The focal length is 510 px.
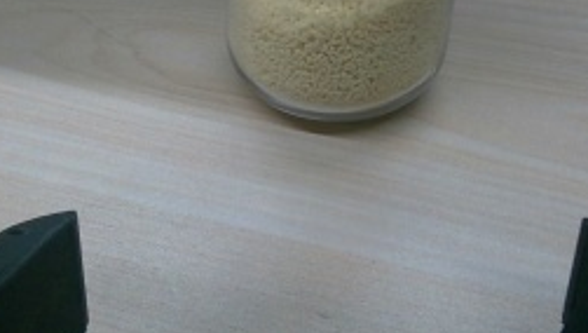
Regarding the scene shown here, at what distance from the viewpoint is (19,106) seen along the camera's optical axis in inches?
8.90

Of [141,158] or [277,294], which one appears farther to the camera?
[141,158]

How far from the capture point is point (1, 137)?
0.213m

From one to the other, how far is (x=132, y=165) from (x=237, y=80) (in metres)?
0.066

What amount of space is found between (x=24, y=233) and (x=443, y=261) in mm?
137

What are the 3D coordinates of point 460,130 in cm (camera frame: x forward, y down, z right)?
(21.8, -1.5, 7.0)

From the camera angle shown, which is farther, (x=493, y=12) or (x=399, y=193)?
(x=493, y=12)

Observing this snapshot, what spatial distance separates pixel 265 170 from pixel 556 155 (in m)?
0.117

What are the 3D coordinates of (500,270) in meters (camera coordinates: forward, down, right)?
(0.174, 0.036, 0.070)

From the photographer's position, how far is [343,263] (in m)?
0.175

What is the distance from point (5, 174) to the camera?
0.655 ft

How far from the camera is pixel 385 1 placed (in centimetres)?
18.0

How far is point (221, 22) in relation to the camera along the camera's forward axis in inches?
10.65

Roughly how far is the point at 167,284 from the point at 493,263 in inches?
4.38

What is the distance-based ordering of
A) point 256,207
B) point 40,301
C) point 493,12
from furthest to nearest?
point 493,12 → point 256,207 → point 40,301

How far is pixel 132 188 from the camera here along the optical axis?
0.642 feet

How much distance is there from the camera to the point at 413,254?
6.99 inches

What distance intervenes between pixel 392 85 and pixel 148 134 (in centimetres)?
10.2

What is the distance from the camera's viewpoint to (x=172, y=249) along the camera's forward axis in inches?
6.99

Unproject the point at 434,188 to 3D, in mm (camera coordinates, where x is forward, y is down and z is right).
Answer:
(197, 9, 54)

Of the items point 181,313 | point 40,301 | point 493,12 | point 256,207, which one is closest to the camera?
point 40,301

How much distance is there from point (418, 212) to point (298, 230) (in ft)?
0.148

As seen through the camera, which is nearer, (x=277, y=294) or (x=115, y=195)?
(x=277, y=294)
